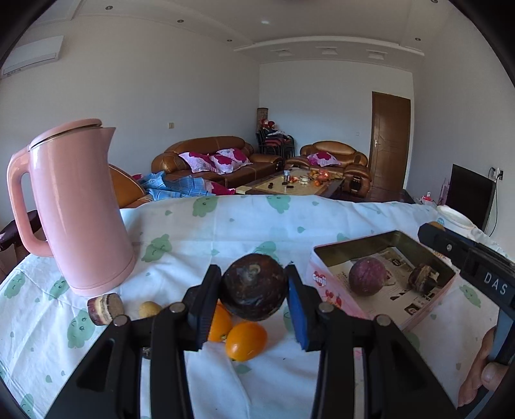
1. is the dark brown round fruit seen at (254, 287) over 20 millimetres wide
yes
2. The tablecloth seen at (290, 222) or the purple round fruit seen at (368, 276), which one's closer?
purple round fruit
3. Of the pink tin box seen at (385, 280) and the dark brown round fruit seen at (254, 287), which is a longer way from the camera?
pink tin box
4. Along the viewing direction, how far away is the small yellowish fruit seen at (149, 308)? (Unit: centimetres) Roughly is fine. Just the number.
18
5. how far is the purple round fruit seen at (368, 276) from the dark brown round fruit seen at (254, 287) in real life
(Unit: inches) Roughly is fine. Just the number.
7
